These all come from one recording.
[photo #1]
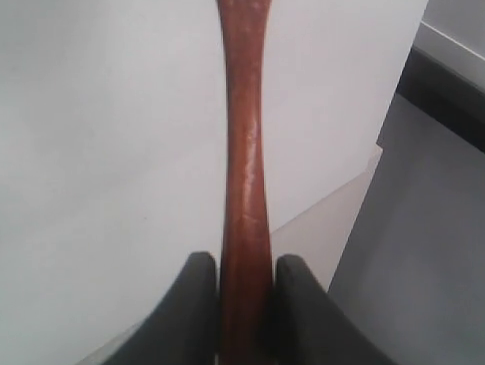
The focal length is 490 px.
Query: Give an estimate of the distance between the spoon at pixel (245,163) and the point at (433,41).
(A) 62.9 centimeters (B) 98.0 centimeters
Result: B
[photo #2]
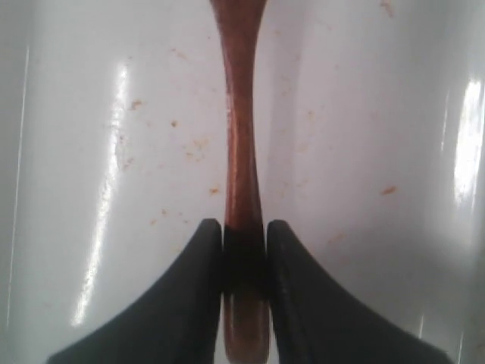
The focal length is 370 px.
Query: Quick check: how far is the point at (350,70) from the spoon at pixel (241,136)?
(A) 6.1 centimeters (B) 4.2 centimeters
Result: A
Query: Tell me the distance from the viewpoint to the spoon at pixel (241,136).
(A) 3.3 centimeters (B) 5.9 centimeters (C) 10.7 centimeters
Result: C
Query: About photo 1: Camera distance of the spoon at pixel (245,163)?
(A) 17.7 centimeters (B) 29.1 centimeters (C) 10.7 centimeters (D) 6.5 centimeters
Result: C
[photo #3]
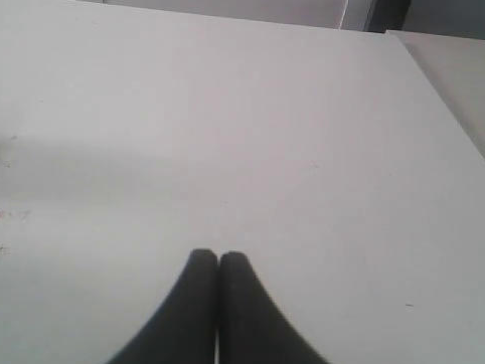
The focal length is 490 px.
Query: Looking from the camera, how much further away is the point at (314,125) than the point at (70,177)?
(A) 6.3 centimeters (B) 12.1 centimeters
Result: B
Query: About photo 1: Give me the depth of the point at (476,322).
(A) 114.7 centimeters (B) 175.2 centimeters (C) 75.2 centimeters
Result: A
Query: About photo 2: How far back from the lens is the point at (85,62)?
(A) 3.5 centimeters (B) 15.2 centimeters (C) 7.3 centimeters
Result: B
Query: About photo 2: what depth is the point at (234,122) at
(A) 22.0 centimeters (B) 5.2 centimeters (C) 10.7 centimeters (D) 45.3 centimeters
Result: C
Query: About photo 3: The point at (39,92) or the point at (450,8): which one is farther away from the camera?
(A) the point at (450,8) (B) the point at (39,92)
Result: A
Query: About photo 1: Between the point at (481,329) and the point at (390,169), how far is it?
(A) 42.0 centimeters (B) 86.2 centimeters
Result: A
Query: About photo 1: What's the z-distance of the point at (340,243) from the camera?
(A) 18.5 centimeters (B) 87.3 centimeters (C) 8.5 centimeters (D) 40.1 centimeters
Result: B
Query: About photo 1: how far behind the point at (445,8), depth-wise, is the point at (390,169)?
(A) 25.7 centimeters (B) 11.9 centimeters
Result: A
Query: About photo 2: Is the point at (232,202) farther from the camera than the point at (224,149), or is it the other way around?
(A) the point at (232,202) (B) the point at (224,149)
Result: B
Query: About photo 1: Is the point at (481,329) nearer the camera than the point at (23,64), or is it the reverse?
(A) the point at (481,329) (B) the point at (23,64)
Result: B
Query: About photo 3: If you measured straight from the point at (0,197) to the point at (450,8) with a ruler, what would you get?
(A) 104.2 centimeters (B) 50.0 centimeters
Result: A
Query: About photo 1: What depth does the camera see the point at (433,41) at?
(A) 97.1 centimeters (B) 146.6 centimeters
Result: A
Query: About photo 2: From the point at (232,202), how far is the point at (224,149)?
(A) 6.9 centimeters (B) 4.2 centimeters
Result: B
